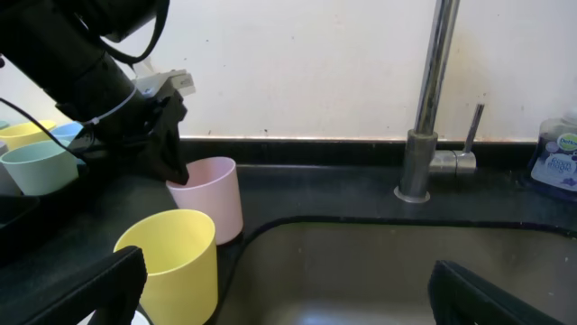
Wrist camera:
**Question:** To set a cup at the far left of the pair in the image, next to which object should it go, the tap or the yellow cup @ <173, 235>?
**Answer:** the yellow cup

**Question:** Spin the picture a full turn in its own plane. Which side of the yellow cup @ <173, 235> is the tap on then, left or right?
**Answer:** right

